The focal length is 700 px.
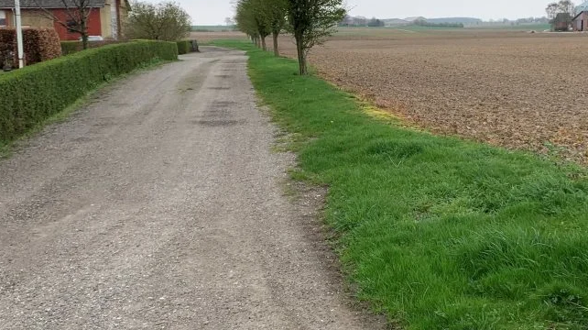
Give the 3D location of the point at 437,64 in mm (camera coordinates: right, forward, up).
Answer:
(8951, 43091, 6259)

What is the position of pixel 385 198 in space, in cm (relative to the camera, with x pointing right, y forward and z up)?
(101, 766, -37)

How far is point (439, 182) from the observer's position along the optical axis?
8190 mm

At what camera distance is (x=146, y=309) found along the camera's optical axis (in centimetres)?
533

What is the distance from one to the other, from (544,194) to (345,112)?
9.51 metres

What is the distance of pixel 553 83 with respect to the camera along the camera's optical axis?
92.5 ft

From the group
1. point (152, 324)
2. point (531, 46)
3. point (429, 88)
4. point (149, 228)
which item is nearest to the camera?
point (152, 324)

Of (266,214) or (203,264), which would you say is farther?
(266,214)

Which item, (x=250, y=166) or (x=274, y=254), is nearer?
(x=274, y=254)

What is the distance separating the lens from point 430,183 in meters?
8.22

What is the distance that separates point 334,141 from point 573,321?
7.56m

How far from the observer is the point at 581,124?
15026 mm

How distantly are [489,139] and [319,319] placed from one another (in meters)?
8.54

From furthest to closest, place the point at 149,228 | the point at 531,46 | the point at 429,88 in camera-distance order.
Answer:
the point at 531,46
the point at 429,88
the point at 149,228

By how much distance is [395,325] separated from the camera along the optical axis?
15.3 ft

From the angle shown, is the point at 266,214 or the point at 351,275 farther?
the point at 266,214

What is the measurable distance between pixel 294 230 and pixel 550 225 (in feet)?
8.62

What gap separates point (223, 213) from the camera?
818 centimetres

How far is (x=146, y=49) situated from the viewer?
37856 millimetres

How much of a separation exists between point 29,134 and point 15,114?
66 centimetres

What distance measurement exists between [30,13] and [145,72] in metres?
26.1

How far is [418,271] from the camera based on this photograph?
5.24 meters

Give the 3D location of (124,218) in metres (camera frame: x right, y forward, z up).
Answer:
(-1.88, 8.08, -0.60)
